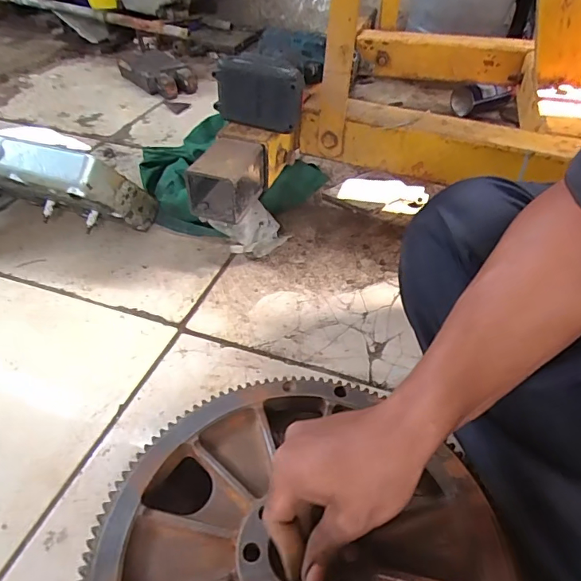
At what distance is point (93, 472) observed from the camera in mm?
428

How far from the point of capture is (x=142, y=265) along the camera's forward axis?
0.65 meters

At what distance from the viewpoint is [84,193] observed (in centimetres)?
55.1

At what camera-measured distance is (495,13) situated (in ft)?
3.49

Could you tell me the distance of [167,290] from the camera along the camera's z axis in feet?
2.02

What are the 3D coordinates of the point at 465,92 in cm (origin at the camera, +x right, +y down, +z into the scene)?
(38.5, -43.3, 100.3)

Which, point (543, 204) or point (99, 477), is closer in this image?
point (543, 204)

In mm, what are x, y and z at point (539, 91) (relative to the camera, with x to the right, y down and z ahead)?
(382, -306, 702)

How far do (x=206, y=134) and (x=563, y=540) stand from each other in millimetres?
640

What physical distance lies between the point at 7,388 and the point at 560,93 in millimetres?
842

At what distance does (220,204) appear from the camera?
22.66 inches

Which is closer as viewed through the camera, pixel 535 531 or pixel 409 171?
pixel 535 531

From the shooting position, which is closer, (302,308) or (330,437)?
(330,437)

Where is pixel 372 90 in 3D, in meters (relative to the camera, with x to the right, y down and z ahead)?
(0.210, -0.510, 1.167)

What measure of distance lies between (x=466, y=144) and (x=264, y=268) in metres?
0.32

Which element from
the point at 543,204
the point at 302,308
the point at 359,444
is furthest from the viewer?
the point at 302,308

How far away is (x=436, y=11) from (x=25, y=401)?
3.687 feet

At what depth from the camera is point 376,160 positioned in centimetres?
66.6

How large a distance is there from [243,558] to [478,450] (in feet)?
0.68

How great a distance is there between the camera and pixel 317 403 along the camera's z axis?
445 millimetres

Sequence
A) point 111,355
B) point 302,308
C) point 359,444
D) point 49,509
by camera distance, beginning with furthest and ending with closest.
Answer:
point 302,308 → point 111,355 → point 49,509 → point 359,444

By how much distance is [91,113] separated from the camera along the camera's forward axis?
39.38 inches

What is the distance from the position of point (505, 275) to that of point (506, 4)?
1.05 m
